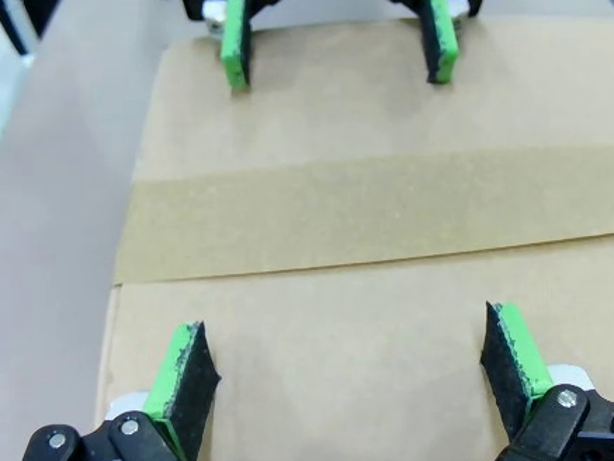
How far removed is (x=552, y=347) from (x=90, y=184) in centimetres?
31.9

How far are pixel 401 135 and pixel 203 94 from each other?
0.09m

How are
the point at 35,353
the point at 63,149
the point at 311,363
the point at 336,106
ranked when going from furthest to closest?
1. the point at 63,149
2. the point at 35,353
3. the point at 336,106
4. the point at 311,363

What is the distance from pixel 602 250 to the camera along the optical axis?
6.34 inches

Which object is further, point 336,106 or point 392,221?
point 336,106

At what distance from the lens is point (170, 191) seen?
0.647ft

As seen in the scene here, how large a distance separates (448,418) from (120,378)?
0.10 m

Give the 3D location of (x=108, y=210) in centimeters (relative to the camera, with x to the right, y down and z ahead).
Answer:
(-13.6, -1.3, 33.3)

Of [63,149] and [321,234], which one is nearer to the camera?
[321,234]

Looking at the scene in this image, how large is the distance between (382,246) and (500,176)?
5.6cm

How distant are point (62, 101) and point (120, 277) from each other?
30.1 cm

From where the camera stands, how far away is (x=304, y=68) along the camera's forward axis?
0.752 feet

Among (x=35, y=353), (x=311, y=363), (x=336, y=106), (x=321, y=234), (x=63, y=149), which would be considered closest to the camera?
(x=311, y=363)

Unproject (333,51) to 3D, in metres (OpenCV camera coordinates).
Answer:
(0.012, -0.085, 0.234)

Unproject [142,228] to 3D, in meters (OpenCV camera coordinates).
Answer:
(-0.063, 0.000, 0.189)

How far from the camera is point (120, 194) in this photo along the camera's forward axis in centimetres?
34.1

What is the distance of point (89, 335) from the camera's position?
0.928 ft

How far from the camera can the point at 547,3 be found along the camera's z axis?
0.43 meters

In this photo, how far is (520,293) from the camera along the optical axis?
0.16 meters

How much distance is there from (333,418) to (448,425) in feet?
0.11

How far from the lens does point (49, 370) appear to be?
0.27 meters

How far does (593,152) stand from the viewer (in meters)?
0.19

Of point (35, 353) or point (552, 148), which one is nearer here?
point (552, 148)
